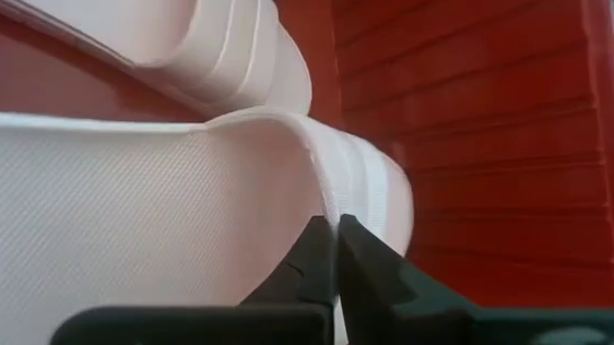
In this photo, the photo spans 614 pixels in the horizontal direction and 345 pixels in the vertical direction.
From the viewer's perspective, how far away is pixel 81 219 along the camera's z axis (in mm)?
121

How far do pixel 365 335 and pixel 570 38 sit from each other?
0.236 m

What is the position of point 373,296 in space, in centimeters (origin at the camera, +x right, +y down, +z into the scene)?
(1.2, 2.2, 6.4)

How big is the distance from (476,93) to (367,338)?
0.240 m

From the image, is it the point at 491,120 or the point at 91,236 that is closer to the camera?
the point at 91,236

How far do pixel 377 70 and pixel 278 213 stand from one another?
0.226 metres

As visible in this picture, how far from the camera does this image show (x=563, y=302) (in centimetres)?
22.7

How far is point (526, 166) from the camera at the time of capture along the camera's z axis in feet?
0.780

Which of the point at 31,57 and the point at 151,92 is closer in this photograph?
the point at 31,57

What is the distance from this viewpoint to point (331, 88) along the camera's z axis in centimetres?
34.7

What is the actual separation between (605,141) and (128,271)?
0.256 m

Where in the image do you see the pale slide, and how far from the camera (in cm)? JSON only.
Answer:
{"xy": [107, 222], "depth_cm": 12.6}

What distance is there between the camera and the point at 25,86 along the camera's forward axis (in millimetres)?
188

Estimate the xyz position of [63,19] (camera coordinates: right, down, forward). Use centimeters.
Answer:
(-13.2, -8.3, 18.4)

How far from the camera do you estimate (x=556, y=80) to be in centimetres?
22.1

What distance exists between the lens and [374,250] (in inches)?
3.20

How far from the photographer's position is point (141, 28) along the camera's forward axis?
0.205 metres

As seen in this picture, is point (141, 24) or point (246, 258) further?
point (141, 24)
